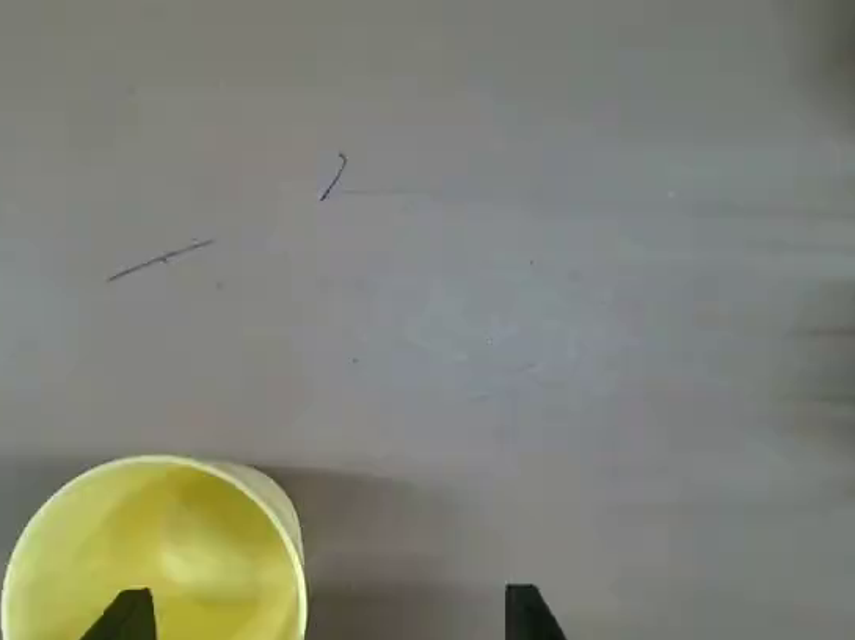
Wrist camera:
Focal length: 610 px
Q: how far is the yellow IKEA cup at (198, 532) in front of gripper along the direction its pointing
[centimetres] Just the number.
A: 7.1
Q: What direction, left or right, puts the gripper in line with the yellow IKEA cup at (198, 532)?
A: left
